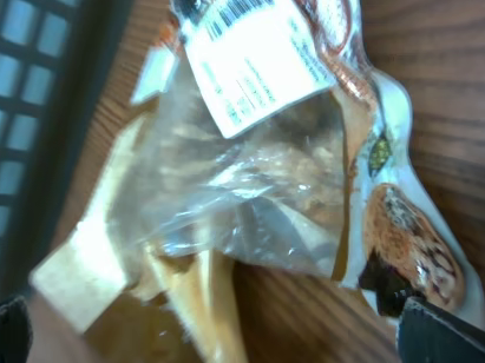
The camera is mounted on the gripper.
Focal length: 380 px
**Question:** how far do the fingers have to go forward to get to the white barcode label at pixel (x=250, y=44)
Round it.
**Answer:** Counting only the direction the gripper points, the white barcode label at pixel (x=250, y=44) is ahead of the jaw tips by 0.05 metres.

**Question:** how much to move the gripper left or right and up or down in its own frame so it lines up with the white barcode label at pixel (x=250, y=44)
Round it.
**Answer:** To center the white barcode label at pixel (x=250, y=44) on the tool axis, the gripper moves 0.01 metres to the right and 0.06 metres up.

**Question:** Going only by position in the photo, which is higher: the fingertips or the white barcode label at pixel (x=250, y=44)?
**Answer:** The white barcode label at pixel (x=250, y=44) is higher in the photo.

